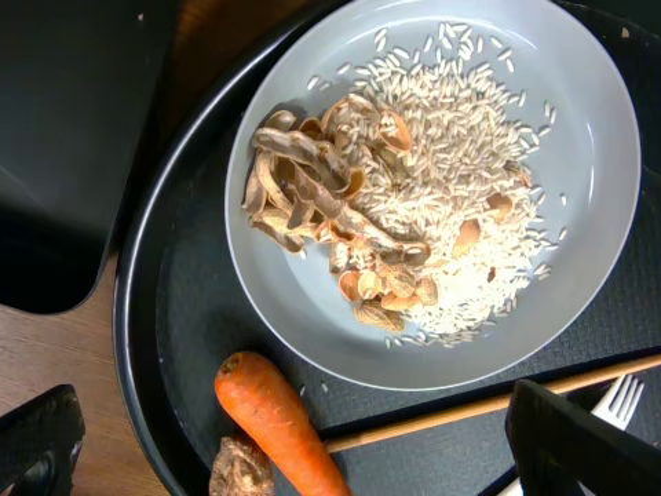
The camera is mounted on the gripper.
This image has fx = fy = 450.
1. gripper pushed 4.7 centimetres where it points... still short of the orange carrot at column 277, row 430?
yes
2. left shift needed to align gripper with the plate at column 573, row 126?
no
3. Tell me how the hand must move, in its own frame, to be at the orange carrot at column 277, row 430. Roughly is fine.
left 1 centimetre; down 11 centimetres; forward 9 centimetres
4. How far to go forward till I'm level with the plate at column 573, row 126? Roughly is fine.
14 centimetres
